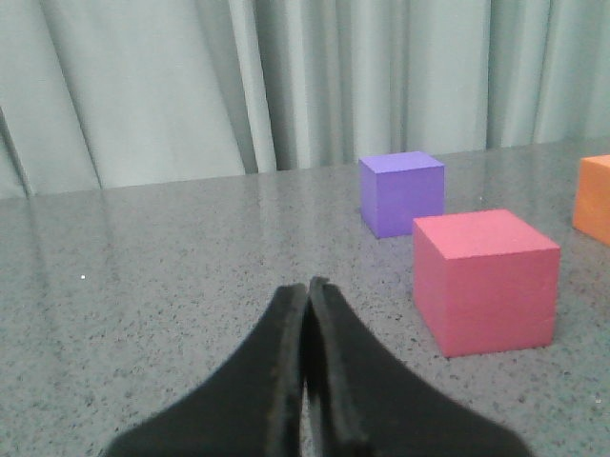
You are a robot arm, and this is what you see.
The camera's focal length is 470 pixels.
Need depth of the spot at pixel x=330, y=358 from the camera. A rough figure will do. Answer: Around 8 cm.
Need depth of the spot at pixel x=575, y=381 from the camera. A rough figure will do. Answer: Around 23 cm.
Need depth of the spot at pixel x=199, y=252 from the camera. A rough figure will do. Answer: Around 41 cm.
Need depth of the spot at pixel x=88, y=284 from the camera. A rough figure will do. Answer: Around 37 cm.
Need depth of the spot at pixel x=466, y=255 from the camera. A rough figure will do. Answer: Around 24 cm.
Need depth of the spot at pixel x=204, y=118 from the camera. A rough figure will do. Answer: Around 63 cm.
